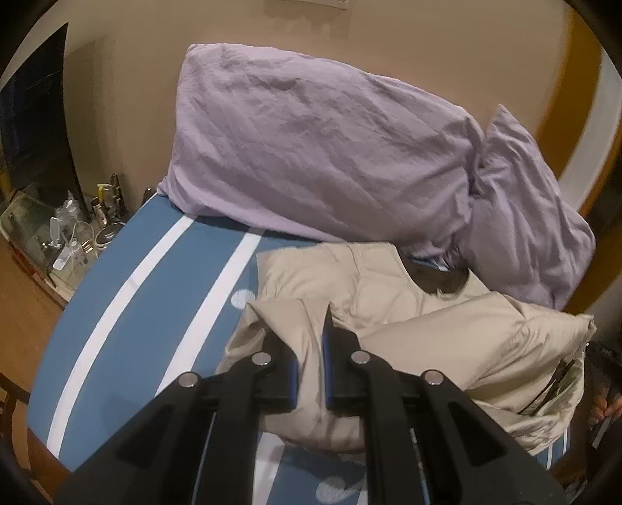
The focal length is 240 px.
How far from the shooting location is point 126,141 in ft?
1.73

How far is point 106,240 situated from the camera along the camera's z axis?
0.58m

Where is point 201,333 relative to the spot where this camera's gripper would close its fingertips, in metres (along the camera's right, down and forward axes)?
(-0.138, 0.067, 0.139)

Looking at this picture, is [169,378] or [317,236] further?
[317,236]

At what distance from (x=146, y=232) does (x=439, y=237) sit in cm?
56.9

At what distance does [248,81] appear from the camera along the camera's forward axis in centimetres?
30.4

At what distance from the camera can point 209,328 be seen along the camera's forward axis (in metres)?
0.28

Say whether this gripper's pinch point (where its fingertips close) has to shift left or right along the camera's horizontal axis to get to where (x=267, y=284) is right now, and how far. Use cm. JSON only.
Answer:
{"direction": "left", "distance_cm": 4.9}

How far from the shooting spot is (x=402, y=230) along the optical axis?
41.0cm

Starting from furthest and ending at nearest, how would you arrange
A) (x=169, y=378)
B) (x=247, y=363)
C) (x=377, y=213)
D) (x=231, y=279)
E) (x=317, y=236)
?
1. (x=317, y=236)
2. (x=377, y=213)
3. (x=231, y=279)
4. (x=169, y=378)
5. (x=247, y=363)

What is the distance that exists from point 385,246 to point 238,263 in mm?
252

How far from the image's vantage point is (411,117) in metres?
0.31

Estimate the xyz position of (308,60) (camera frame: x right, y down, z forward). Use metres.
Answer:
(-0.002, -0.314, 0.294)

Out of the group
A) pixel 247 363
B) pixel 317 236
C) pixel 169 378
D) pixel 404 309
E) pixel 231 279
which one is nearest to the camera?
pixel 247 363

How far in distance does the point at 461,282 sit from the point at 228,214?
18.62 inches

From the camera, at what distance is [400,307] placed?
0.30 meters

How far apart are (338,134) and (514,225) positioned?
0.41 m

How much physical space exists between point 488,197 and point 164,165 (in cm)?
84.8

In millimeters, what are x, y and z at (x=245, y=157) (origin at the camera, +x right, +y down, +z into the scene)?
(-103, -155, 351)

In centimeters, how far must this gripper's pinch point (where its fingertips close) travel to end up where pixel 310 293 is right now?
15.1

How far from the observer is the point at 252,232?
41.2cm

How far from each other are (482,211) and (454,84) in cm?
26.6

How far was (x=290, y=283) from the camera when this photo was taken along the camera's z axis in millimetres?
282

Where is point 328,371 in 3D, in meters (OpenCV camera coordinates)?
(0.006, 0.040, 0.075)

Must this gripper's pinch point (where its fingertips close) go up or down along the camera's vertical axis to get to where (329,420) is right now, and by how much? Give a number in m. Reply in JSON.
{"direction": "down", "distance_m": 0.025}

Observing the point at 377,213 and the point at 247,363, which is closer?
the point at 247,363

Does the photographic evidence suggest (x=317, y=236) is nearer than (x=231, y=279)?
No
